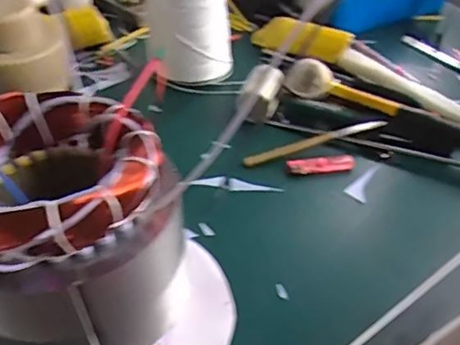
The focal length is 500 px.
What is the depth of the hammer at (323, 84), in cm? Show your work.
Edges: (292, 64), (395, 115)
Actual span parallel to the image plane ≈ 15.0 cm
Apparent span = sqrt((395 - 292)^2 + (115 - 64)^2) = 115 px
Depth = focal length * actual span / apparent span = 500 * 15.0 / 115 = 65.2 cm
